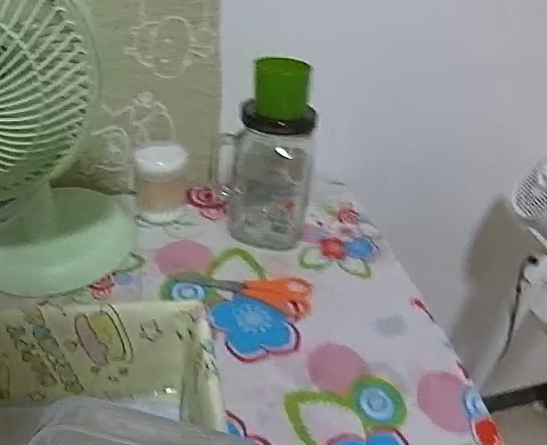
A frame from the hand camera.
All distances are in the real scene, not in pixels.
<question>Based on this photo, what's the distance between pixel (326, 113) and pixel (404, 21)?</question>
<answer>15.9 cm</answer>
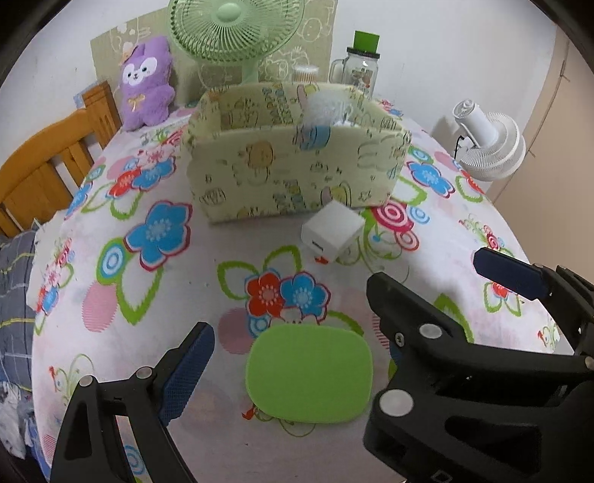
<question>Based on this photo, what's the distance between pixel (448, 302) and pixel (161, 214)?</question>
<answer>32.1 cm</answer>
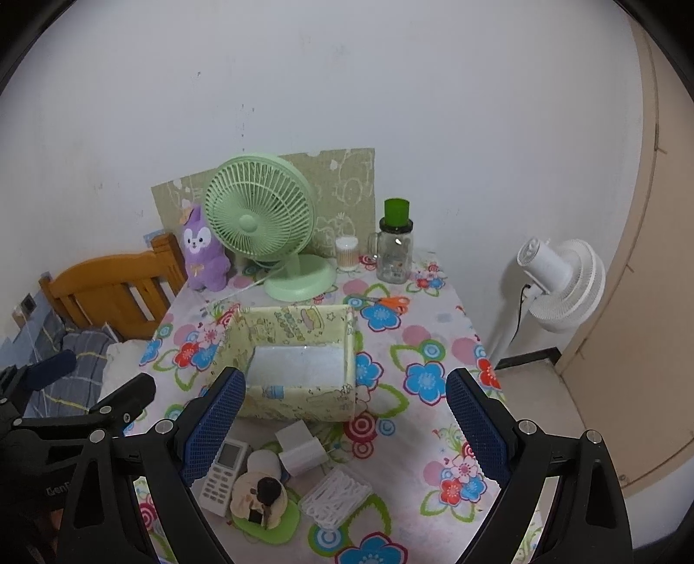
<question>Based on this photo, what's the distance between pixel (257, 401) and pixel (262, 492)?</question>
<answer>12.3 cm</answer>
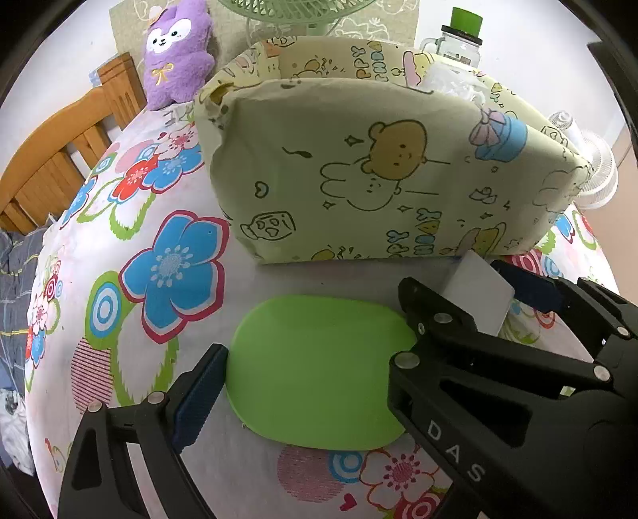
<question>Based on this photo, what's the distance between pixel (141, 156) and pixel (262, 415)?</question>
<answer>29.9 cm</answer>
